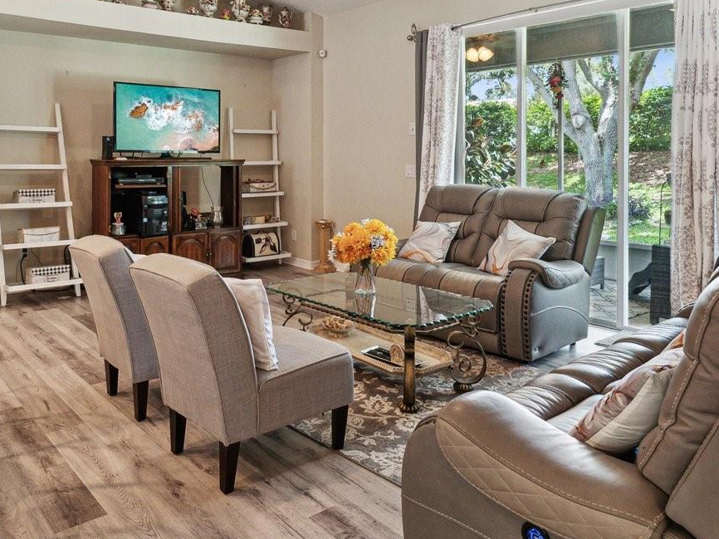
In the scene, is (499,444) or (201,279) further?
(201,279)

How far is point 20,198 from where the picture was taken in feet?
17.9

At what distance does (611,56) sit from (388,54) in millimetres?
2196

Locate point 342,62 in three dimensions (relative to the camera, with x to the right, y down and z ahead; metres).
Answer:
(-0.19, -2.24, 6.54)

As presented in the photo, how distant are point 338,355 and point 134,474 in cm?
96

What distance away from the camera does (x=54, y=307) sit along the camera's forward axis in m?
5.24

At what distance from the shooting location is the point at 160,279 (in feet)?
7.62

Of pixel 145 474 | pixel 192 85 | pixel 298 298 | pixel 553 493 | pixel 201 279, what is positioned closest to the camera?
pixel 553 493

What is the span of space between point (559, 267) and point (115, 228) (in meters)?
3.93

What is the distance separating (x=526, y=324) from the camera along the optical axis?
3909 millimetres

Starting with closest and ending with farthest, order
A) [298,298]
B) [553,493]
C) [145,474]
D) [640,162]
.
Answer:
[553,493], [145,474], [298,298], [640,162]

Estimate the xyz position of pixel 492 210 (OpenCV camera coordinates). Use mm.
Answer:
(1008, -471, 4853)

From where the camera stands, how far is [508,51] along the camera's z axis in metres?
5.27

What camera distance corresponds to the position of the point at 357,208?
6.59 meters

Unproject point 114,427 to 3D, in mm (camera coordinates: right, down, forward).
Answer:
(-1177, 741, 3028)

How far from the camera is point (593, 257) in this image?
446 centimetres

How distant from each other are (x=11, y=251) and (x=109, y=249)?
3.36 meters

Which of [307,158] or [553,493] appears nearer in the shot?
[553,493]

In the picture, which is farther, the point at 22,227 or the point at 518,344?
the point at 22,227

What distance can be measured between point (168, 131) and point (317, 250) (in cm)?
208

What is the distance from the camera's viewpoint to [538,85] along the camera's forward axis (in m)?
5.13

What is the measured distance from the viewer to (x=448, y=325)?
10.7 ft

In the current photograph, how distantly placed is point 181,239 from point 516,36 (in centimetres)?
361
